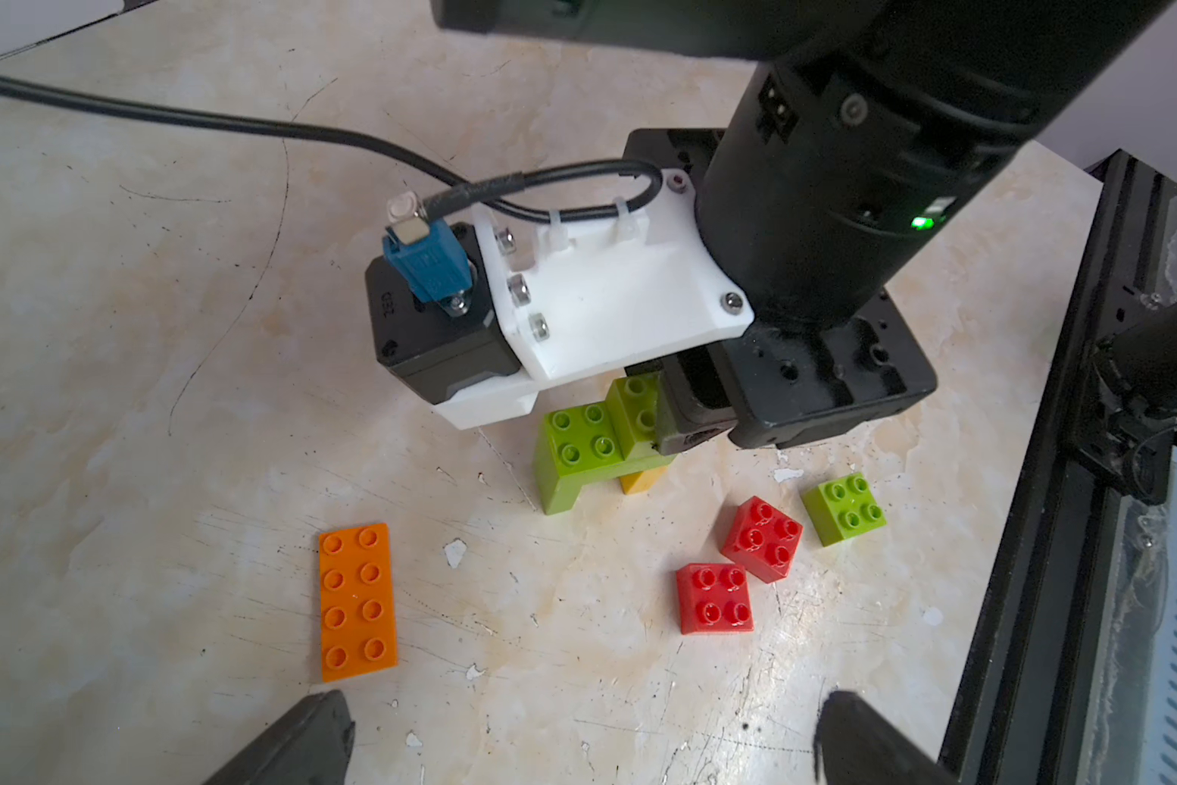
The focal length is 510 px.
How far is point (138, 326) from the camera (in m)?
0.283
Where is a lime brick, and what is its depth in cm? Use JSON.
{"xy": [845, 510], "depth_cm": 29.2}
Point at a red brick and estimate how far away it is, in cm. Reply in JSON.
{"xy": [762, 539], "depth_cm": 27.1}
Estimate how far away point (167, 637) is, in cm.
22.9
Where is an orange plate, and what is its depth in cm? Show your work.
Pixel: (358, 599)
Endpoints: (320, 605), (394, 600)
Size in pixels = √((394 − 320)² + (605 − 600)²) = 74 px
Real size ≈ 3.3 cm
Distance = focal length × real size / size in pixels = 510 × 3.3 / 74 = 22.7 cm
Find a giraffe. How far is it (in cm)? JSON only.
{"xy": [580, 457], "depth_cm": 23.4}
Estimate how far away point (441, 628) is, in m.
0.250
